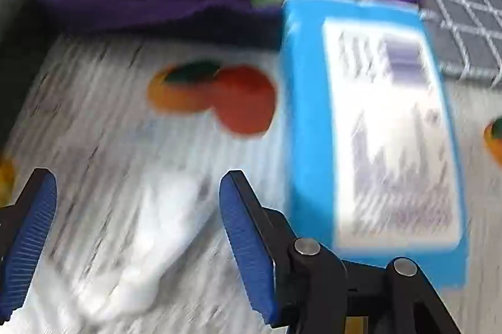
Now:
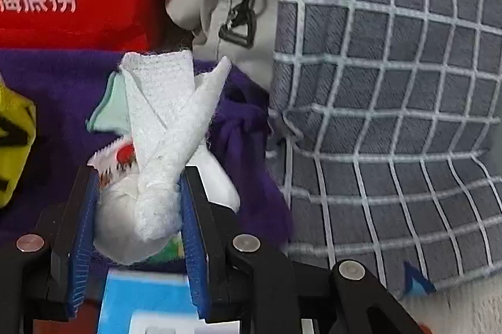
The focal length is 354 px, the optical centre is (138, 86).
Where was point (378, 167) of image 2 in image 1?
out of view
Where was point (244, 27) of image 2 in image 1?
out of view
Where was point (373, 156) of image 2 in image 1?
out of view
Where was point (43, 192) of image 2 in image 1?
out of view
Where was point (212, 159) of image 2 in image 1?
out of view
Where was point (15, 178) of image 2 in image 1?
out of view
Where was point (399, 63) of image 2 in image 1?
out of view
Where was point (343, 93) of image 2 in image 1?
out of view
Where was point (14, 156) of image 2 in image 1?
out of view
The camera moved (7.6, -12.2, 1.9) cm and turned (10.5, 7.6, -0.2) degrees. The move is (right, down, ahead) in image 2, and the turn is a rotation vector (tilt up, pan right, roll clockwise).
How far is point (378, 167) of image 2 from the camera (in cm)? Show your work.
In image 1: out of view, so can't triangulate
Estimated depth ≈ 24.8 cm
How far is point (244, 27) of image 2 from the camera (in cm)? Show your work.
In image 1: out of view, so can't triangulate
Estimated depth ≈ 30.5 cm
